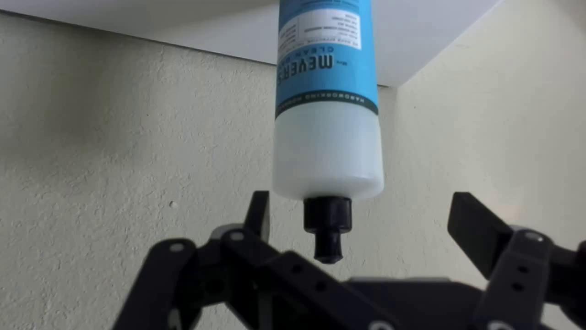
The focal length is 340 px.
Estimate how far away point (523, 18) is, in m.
0.547
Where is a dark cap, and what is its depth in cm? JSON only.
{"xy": [326, 210], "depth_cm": 17.5}
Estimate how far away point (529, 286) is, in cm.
8.4
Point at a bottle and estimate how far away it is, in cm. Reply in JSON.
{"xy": [328, 174], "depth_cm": 16.8}
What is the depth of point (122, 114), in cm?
32.2
